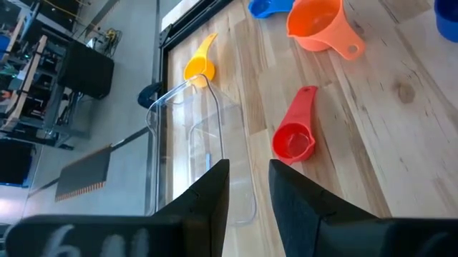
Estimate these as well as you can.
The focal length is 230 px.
Which side of the blue cup at [446, 13], left or right in the camera view, faces away from the orange measuring cup at [308, 28]?
A. right B. left
=> A. right
If arms enter from the left and right edges of the photo and the nearer arm always does the grasp, should the left arm take the orange measuring cup at [308, 28]?
A. yes B. no
=> B. no
Which wording, closer to or farther from, turns 'the blue cup at [446, 13] is ___ the lens than the orange measuring cup at [308, 28]' into an incorrect statement?
A. farther from B. closer to
=> A. farther from
Switching sharp focus from the blue cup at [446, 13] to the orange measuring cup at [308, 28], should the focus distance move nearer or farther?
A. nearer B. farther
=> B. farther
